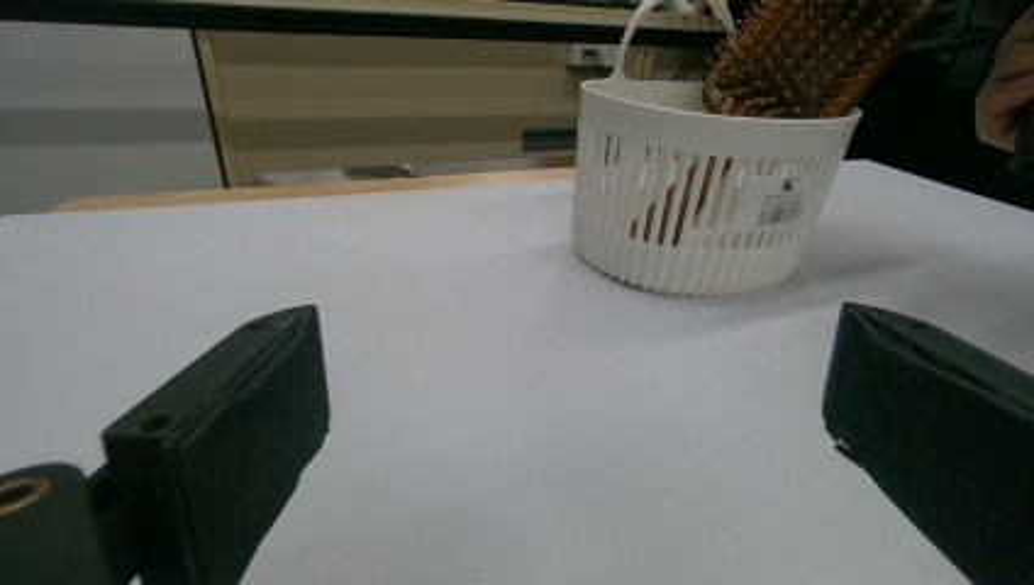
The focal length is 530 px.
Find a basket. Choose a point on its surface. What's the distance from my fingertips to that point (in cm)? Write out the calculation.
Where the fingertips would meet: at (562, 327), depth ~ 11.4 cm
Basket: at (708, 193), depth ~ 26.6 cm
Forward = object depth - fingertip depth = 26.6 - 11.4 = 15.2 cm
Right of the fingertips ~ 8.6 cm
Down from the fingertips ~ -5.7 cm
Total distance = sqrt(forward**2 + right**2 + down**2) = sqrt(15.2**2 + 8.6**2 + (-5.7)**2) = 18.4 cm
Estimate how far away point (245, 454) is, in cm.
6.9
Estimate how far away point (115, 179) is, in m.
1.18
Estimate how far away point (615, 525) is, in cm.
16.9
